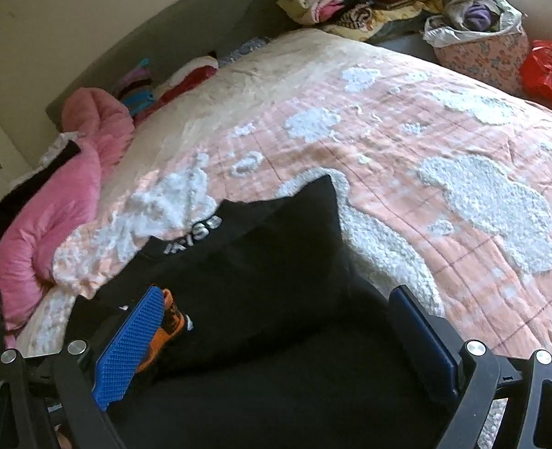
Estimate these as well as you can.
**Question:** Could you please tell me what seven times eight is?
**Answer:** Fifty-six.

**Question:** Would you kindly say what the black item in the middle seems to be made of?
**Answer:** It seems to be made of soft fabric.

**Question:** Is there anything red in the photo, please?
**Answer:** Yes, there is.

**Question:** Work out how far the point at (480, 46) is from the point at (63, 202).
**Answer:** 167.3 cm

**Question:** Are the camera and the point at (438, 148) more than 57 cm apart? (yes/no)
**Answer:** no

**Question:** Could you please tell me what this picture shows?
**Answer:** A dark garment is spread out on a bed with a pale patterned cover, with gripper fingers with blue pads at the lower edge and piles of colourful fabric at the back.

